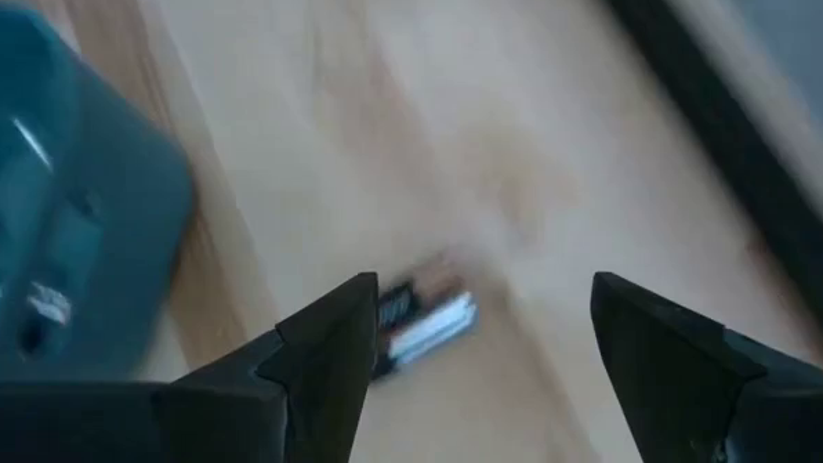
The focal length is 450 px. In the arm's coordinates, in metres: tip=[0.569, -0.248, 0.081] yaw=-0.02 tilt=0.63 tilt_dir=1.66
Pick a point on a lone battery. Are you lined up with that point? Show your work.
Lone battery: pixel (424, 328)
Where the gripper would land if lowered vertically: (483, 308)
Gap right in the image ≈ -0.022 m
Gap up in the image ≈ -0.007 m
Image right, in the arm's axes = (cos(yaw), sin(yaw)) = (cos(-0.02), sin(-0.02)) = (1.000, -0.020)
Image up, in the arm's axes = (-sin(yaw), cos(yaw)) = (0.020, 1.000)
Move = gap right × image right + gap up × image up = -0.022 × (1.000, -0.020) + (-0.007) × (0.020, 1.000) = (-0.022, -0.007) m
New position = tip + move = (0.569, -0.248) + (-0.022, -0.007) = (0.547, -0.255) m
Length of the move = √((-0.022)² + (-0.007)²) = 0.023 m
Lined up (within 0.02 m)? 0.023 ≥ 0.02, so no
